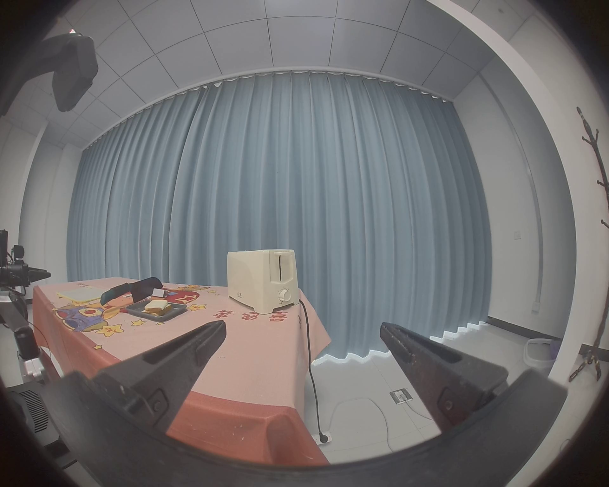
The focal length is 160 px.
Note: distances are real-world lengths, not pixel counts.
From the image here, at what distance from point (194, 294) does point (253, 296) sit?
0.317 m

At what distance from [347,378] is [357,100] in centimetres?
248.3

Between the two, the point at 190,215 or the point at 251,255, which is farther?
the point at 190,215

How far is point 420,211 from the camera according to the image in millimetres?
1234

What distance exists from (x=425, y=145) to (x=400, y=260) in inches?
47.05

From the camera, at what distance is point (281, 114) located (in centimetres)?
129.5

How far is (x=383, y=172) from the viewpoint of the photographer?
1.257 m

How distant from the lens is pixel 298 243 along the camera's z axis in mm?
1234

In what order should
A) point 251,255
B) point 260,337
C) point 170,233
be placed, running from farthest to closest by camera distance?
point 170,233 → point 251,255 → point 260,337

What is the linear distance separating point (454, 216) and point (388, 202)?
0.739 metres

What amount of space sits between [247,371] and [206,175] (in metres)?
1.534

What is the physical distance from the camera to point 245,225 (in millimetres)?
1221

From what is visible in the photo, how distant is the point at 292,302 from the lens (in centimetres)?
44.7

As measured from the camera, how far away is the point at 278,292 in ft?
1.350

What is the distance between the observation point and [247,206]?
1.234 m

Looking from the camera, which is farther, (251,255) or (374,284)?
(374,284)

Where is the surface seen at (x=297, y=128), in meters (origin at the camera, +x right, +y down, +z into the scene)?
(-0.055, -1.020, 1.276)

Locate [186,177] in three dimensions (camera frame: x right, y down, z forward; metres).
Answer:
(-1.056, -0.597, 1.231)

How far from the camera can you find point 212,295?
552 millimetres

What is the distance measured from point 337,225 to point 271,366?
1132 millimetres

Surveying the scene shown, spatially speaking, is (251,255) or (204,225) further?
(204,225)

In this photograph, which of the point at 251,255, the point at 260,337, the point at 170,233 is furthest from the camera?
the point at 170,233

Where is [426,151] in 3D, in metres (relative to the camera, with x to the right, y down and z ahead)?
(1.196, -0.903, 1.252)
